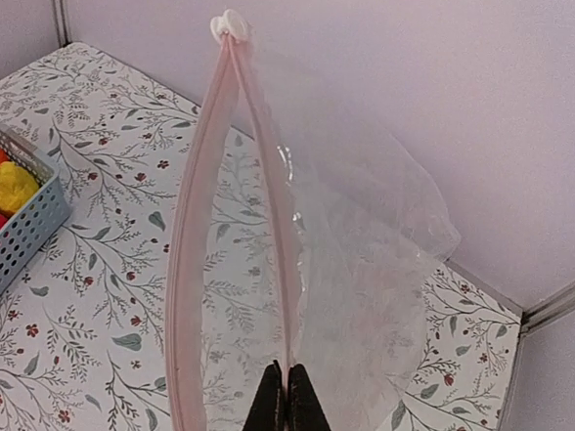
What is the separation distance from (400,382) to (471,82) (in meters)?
0.353

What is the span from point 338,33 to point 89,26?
1.969 ft

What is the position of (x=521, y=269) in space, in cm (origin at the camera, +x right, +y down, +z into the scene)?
(36.1, 8.5, 42.3)

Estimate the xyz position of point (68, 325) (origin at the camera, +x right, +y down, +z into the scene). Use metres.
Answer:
(-0.242, 0.125, 0.302)

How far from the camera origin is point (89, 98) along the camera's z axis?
0.518 meters

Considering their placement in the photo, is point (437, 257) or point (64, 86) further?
point (64, 86)

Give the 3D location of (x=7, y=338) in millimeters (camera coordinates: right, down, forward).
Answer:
(-318, 144, 268)

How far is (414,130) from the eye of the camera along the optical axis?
39.4 centimetres

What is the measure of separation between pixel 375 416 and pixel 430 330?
0.142m

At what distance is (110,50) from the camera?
0.599 metres

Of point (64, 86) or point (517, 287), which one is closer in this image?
point (517, 287)

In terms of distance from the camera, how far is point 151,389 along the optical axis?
0.290 meters

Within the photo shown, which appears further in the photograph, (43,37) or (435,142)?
(43,37)

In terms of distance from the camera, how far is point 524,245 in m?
0.398

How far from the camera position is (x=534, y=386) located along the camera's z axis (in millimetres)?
357

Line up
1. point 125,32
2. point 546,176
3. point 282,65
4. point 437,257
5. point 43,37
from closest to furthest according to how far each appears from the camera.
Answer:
point 546,176, point 282,65, point 437,257, point 125,32, point 43,37

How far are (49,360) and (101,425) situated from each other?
0.092 meters

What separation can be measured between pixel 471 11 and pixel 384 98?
0.156 metres

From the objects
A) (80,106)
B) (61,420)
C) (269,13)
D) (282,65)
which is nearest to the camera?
(61,420)

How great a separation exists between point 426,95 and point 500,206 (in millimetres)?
181

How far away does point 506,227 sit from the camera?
399mm

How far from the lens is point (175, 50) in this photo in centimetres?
51.2

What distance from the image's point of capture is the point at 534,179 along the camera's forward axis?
336mm
